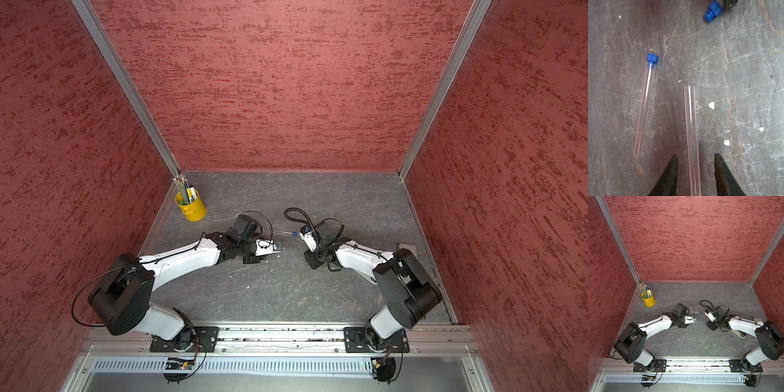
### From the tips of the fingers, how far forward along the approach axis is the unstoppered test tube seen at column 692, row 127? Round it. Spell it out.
six centimetres

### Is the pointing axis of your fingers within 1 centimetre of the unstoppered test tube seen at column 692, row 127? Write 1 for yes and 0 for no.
0

